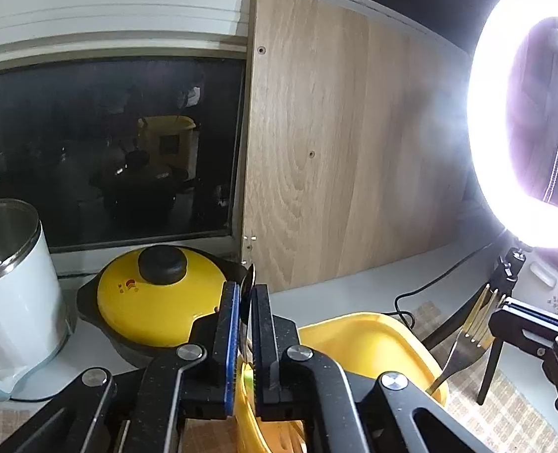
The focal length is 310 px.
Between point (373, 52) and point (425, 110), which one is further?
point (425, 110)

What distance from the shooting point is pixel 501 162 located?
0.689ft

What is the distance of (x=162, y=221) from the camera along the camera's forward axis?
46.4 cm

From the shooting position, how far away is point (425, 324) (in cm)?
43.0

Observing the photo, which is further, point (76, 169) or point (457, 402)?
point (76, 169)

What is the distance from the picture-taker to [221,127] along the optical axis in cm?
42.7

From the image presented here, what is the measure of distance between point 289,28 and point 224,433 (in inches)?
17.54

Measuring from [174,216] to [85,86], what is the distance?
0.245 meters

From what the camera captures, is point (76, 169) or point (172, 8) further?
point (76, 169)

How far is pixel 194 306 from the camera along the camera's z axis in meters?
0.281

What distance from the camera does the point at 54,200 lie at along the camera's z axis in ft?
1.172

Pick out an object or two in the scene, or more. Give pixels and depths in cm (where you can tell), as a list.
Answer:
- metal fork (468, 338)
- wooden board (344, 149): 41.0 cm
- yellow tub (369, 343): 24.1 cm
- yellow-lidded pot (160, 299): 27.0 cm
- lit ring light (553, 115)

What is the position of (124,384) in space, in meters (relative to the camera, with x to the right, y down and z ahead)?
(-0.039, 0.042, 0.065)

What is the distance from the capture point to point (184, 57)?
0.346m

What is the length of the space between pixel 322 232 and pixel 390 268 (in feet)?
0.664

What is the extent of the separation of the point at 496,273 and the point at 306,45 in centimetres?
34.3

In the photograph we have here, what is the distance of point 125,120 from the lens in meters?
0.355

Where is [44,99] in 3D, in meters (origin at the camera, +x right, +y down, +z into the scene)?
(-0.296, -0.163, 0.282)
